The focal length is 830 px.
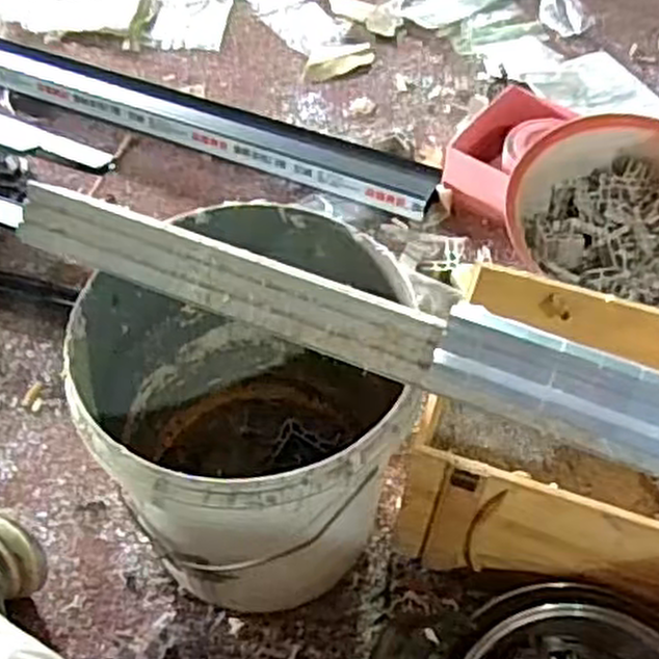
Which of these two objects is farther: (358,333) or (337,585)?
(337,585)

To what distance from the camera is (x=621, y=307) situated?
2.836 feet

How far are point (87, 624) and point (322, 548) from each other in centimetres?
25.4

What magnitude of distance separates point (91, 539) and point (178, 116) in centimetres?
73.6

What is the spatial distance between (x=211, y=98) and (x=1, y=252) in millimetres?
486

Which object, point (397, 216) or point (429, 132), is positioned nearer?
point (397, 216)

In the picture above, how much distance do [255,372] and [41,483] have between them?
0.28 meters

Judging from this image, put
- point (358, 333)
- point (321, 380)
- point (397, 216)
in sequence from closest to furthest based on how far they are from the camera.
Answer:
1. point (358, 333)
2. point (321, 380)
3. point (397, 216)

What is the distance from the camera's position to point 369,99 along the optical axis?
1440 millimetres

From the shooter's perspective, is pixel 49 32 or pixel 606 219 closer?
pixel 606 219

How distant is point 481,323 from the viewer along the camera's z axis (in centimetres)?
59.2

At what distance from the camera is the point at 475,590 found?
0.88 m

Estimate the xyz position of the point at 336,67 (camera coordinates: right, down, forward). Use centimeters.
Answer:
(1.2, -47.1, 148.9)

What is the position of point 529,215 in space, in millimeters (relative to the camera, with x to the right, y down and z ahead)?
(266, -151, 1095)

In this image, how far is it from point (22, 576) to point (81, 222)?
0.36 m

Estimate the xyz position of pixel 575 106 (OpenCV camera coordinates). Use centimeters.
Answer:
(43.0, -39.0, 144.7)

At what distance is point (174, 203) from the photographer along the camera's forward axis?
127.7cm

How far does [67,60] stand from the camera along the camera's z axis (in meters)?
1.49

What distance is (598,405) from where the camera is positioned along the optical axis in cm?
58.3

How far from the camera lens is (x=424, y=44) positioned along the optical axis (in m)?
1.57

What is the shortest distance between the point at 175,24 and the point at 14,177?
509 mm

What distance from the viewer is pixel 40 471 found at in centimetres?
96.1

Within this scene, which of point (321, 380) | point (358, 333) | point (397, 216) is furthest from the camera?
point (397, 216)
